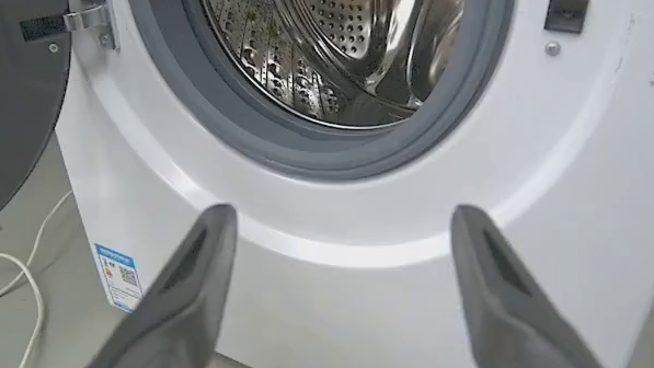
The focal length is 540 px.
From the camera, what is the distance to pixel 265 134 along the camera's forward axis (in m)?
0.504

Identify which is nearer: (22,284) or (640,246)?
(640,246)

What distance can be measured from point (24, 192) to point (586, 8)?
3.560 feet

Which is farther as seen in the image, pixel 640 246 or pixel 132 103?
pixel 132 103

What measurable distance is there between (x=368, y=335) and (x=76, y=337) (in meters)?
0.447

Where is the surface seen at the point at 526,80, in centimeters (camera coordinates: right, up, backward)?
(13.1, 6.8, -35.2)

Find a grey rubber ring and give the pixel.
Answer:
[158,21]

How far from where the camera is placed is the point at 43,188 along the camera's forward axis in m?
1.092

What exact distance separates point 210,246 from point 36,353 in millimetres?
749

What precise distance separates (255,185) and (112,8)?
21.2cm

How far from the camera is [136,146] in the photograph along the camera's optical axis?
21.74 inches

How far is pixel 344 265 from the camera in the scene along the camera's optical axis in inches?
19.13

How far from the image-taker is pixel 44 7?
463 mm

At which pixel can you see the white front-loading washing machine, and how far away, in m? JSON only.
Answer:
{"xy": [332, 314], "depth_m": 0.527}

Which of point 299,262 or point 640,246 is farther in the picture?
point 299,262

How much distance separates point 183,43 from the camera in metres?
0.510

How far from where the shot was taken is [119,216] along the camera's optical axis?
0.624 metres

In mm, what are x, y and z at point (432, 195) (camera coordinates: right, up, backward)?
(84, -9, -427)

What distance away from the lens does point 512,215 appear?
0.385 m

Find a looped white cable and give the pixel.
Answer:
[38,331]
